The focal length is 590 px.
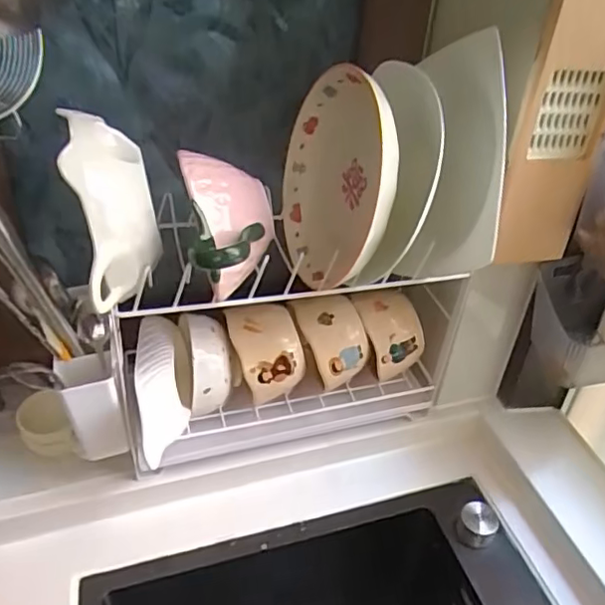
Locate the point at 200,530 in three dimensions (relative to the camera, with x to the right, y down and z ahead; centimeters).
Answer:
(-11.0, 25.0, 65.6)

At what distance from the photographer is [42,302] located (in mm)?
524

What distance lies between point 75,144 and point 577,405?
0.668 m

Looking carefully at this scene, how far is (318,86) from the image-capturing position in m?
0.566

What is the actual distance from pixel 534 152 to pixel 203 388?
395 millimetres

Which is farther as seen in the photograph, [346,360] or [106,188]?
[346,360]

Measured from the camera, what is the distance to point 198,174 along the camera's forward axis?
0.469 meters

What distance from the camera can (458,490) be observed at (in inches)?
27.30

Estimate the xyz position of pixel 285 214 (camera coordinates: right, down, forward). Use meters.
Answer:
(-0.018, -0.096, 0.641)

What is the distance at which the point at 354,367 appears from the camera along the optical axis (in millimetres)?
652

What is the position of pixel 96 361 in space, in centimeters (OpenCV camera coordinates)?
(-19.2, 5.5, 56.4)

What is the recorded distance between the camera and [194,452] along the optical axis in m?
0.627

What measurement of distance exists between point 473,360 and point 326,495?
0.247 m

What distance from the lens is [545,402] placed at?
73.3cm

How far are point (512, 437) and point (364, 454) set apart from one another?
0.190 metres

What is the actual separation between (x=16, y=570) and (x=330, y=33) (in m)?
0.670

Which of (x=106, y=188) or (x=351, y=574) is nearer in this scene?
(x=106, y=188)

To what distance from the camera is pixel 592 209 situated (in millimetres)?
543

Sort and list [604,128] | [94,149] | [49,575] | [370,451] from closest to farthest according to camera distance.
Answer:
[94,149]
[604,128]
[49,575]
[370,451]

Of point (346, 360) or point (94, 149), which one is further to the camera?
point (346, 360)

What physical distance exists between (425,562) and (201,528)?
31.3 cm

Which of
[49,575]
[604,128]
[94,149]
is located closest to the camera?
[94,149]

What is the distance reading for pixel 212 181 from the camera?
0.470m
